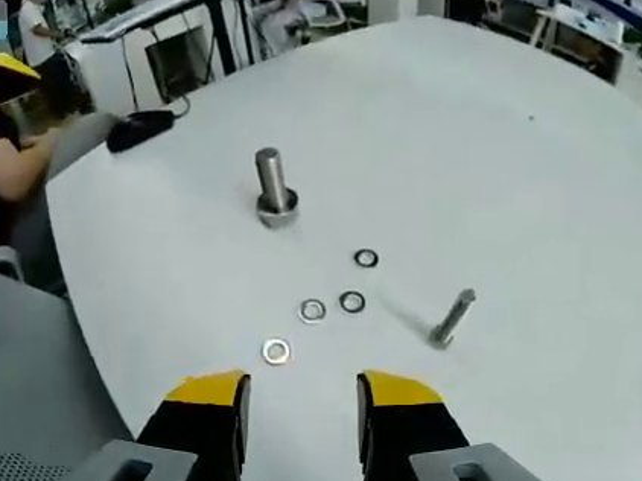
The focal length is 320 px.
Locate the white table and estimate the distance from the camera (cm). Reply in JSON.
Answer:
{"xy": [542, 143], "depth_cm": 34.6}

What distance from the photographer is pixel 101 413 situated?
7.06 inches

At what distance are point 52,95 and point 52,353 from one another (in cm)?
357.5

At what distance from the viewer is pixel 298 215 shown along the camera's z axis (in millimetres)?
282

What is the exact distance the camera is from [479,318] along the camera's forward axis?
0.207 metres

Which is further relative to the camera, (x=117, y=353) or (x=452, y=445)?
(x=117, y=353)

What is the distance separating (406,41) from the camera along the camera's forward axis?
626 millimetres

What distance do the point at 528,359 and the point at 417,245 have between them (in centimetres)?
12.8

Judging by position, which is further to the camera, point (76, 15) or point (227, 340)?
point (76, 15)

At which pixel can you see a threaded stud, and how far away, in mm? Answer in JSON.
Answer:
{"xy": [271, 186], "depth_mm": 248}

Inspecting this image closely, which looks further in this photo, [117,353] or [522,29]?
[522,29]

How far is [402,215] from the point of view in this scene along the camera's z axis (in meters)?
0.275

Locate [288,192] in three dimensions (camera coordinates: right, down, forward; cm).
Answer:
(-2.7, -4.0, 26.8)

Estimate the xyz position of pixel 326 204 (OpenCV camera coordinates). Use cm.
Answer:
(0.5, -3.2, 28.8)

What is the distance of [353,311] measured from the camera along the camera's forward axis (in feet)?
0.716

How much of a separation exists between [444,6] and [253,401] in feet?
13.346

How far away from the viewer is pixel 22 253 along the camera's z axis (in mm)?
464

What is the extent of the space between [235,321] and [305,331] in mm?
51

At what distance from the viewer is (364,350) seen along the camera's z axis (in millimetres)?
200
